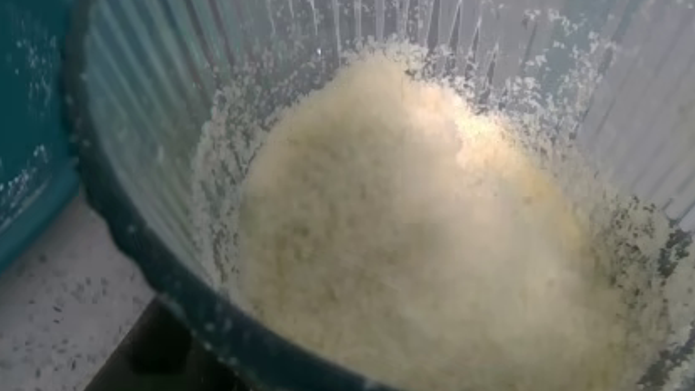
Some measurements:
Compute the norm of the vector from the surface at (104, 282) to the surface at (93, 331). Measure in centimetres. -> The distance is about 1.8 centimetres.
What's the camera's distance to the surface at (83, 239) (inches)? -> The depth is 8.2 inches.
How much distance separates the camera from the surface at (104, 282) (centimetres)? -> The camera is 20.7 centimetres from the surface at (104, 282).
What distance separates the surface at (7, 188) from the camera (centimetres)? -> 19.1 centimetres, roughly.
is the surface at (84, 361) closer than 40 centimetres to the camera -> yep
